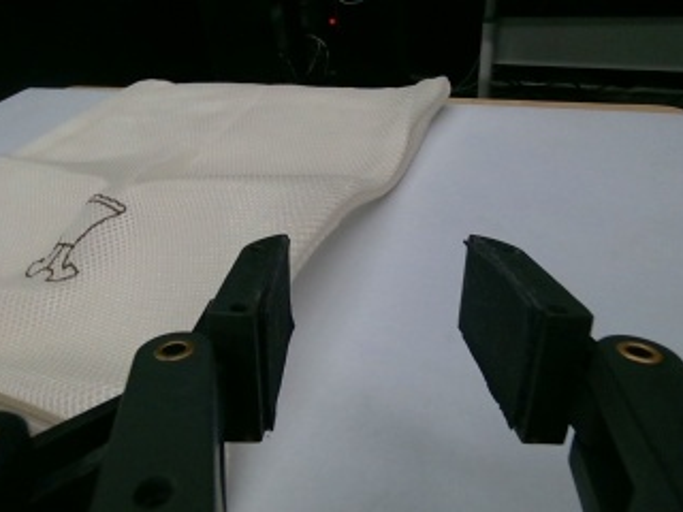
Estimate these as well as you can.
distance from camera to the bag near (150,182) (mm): 325
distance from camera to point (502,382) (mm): 85
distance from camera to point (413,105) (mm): 362
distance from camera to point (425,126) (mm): 367
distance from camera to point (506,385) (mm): 83
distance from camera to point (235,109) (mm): 448
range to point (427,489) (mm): 177
